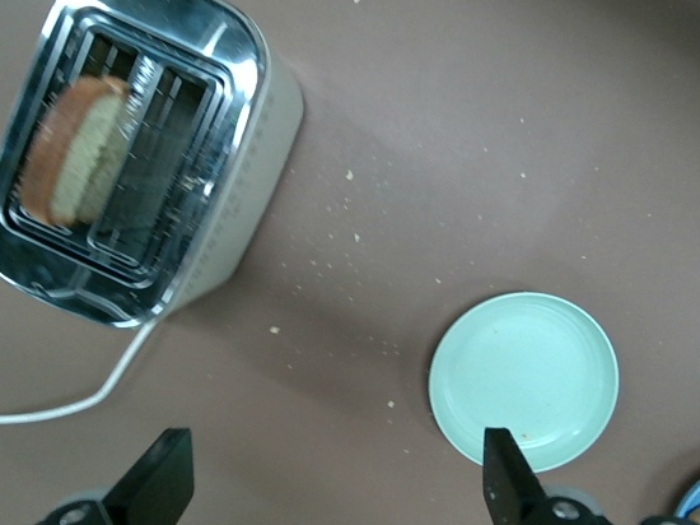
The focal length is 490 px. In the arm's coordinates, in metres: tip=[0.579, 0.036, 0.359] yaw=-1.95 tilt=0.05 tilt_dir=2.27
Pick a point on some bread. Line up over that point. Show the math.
Bread: pixel (77, 153)
Spot straight below the gripper: (370, 263)
Error right in the image ≈ -0.176 m
Error up in the image ≈ 0.106 m
Image right, in the arm's axes = (cos(yaw), sin(yaw)) = (cos(-1.95), sin(-1.95)) = (-0.370, -0.929)
Image up, in the arm's axes = (-sin(yaw), cos(yaw)) = (0.929, -0.370)
Move = error right × image right + error up × image up = -0.176 × (-0.370, -0.929) + 0.106 × (0.929, -0.370) = (0.164, 0.124) m
Target = tip + move = (0.579, 0.036) + (0.164, 0.124) = (0.743, 0.160) m
Distance to move = √(0.164² + 0.124²) = 0.206 m
Lined up already (within 0.02 m)? 0.206 ≥ 0.02, so no
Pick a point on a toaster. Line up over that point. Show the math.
Toaster: pixel (218, 105)
Spot straight below the gripper: (370, 263)
Error right in the image ≈ -0.096 m
Error up in the image ≈ 0.139 m
Image right, in the arm's axes = (cos(yaw), sin(yaw)) = (cos(-1.95), sin(-1.95)) = (-0.370, -0.929)
Image up, in the arm's axes = (-sin(yaw), cos(yaw)) = (0.929, -0.370)
Move = error right × image right + error up × image up = -0.096 × (-0.370, -0.929) + 0.139 × (0.929, -0.370) = (0.165, 0.038) m
Target = tip + move = (0.579, 0.036) + (0.165, 0.038) = (0.744, 0.074) m
Distance to move = √(0.165² + 0.038²) = 0.169 m
Lined up already (within 0.02 m)? 0.169 ≥ 0.02, so no
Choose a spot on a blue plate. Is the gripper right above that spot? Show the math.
Blue plate: pixel (526, 366)
Spot straight below the gripper: (370, 263)
Error right in the image ≈ 0.168 m
Error up in the image ≈ -0.115 m
Image right, in the arm's axes = (cos(yaw), sin(yaw)) = (cos(-1.95), sin(-1.95)) = (-0.370, -0.929)
Image up, in the arm's axes = (-sin(yaw), cos(yaw)) = (0.929, -0.370)
Move = error right × image right + error up × image up = 0.168 × (-0.370, -0.929) + (-0.115) × (0.929, -0.370) = (-0.169, -0.114) m
Target = tip + move = (0.579, 0.036) + (-0.169, -0.114) = (0.410, -0.078) m
Distance to move = √((-0.169)² + (-0.114)²) = 0.204 m
Lined up (within 0.02 m)? 0.204 ≥ 0.02, so no
